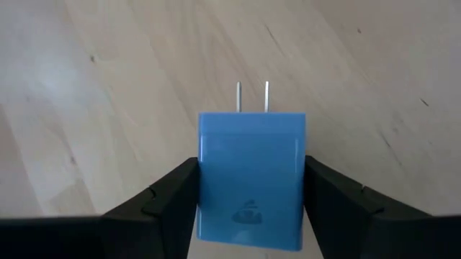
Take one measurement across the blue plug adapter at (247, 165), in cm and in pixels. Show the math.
Actual size ≈ 4.1 cm
Edge pixels: (199, 164), (303, 167)
Apparent size = sqrt((303 - 199)^2 + (167 - 164)^2) = 104 px
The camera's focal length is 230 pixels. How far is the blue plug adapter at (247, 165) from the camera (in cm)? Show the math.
Distance = focal length * actual size / apparent size = 230 * 4.1 / 104 = 9.1 cm
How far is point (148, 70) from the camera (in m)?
0.155
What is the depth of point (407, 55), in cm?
11.2
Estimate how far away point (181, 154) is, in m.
0.144
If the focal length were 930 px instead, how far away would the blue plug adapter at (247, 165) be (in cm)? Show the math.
Distance = focal length * actual size / apparent size = 930 * 4.1 / 104 = 36.7 cm
